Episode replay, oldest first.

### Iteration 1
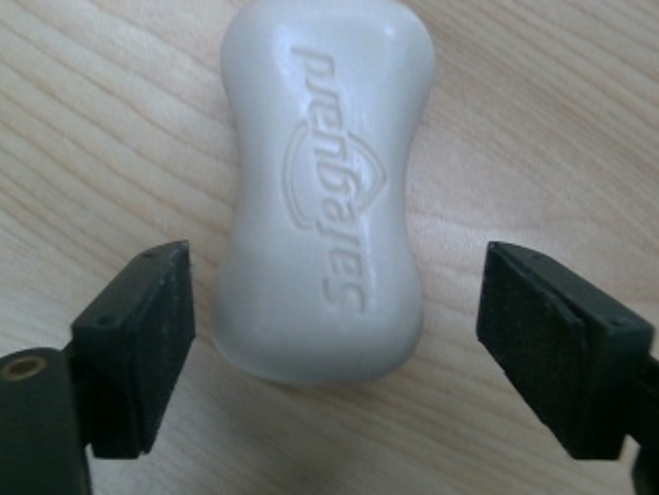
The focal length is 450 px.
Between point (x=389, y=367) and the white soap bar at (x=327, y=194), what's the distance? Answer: 4.2 cm
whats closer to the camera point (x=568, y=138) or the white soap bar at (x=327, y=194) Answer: the white soap bar at (x=327, y=194)
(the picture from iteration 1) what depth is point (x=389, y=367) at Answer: 10.4 cm

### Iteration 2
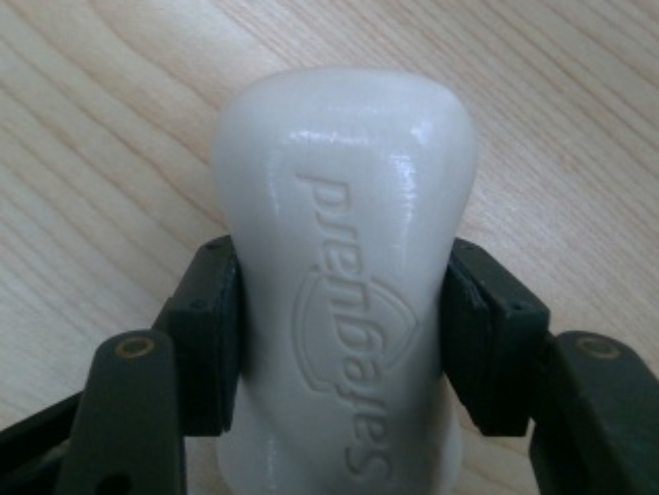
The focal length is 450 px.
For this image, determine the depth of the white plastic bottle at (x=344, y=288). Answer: 7.6 cm

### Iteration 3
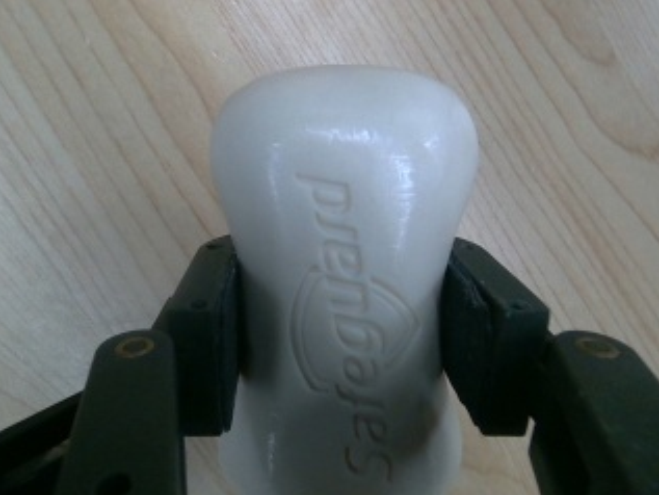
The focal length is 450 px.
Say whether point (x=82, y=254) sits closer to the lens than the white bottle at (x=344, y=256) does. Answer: nope
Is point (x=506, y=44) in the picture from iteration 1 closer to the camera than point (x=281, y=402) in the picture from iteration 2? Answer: nope

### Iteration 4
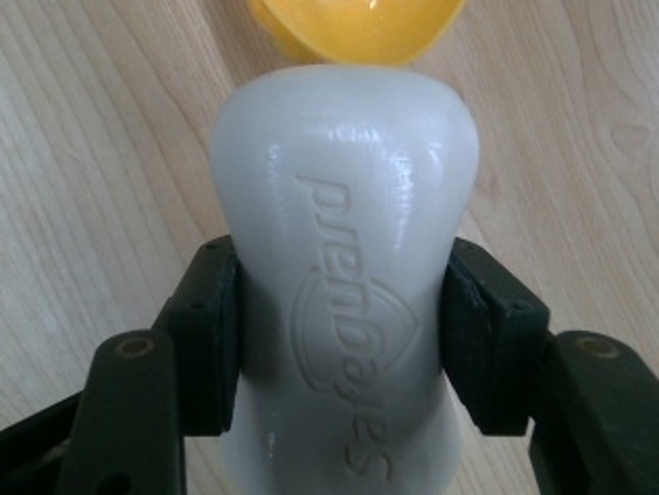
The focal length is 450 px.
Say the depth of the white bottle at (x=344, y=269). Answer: 7.7 cm
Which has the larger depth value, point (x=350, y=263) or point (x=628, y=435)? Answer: point (x=350, y=263)
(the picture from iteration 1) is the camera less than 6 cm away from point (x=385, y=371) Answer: nope
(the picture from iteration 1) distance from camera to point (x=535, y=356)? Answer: 8.2 cm
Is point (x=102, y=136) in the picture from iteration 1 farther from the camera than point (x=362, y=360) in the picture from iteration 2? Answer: yep
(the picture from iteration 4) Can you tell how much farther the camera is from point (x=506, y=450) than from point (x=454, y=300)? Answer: 11.0 cm
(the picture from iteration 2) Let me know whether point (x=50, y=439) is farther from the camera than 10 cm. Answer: nope
